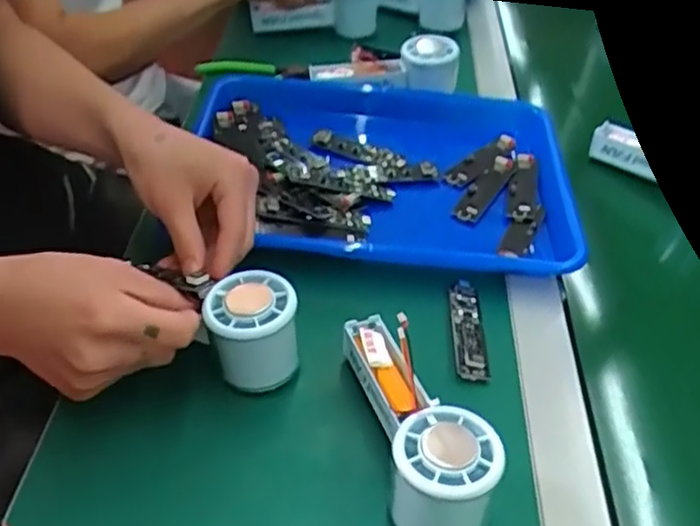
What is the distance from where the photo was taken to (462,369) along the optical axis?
47.3 centimetres

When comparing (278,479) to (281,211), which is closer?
(278,479)

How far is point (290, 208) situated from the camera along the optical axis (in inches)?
21.90

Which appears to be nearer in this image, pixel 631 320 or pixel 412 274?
pixel 412 274

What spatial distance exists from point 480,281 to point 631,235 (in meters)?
0.248

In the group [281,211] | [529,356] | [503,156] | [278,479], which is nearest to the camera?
[278,479]

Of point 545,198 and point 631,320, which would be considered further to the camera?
point 631,320

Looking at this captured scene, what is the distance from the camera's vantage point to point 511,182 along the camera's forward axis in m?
0.631

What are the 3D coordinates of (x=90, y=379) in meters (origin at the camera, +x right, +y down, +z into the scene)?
(-0.148, 0.066, 0.399)

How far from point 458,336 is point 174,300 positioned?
0.199 m

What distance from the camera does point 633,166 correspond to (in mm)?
678

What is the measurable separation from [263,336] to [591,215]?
17.44 inches

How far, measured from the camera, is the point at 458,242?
0.570 m

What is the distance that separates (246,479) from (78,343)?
13.6cm

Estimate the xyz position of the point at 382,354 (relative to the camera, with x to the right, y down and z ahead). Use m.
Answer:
(0.021, 0.059, 0.450)

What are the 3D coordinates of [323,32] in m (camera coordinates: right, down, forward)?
(-0.033, -0.293, 0.890)

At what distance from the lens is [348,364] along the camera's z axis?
0.463m

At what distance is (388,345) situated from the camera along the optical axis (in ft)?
1.497

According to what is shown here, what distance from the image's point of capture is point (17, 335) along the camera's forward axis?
38.4 cm

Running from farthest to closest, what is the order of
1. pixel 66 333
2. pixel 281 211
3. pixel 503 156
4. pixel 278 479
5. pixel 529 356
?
pixel 503 156
pixel 281 211
pixel 529 356
pixel 278 479
pixel 66 333

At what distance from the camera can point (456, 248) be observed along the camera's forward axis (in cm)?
56.5

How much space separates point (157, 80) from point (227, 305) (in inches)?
32.64
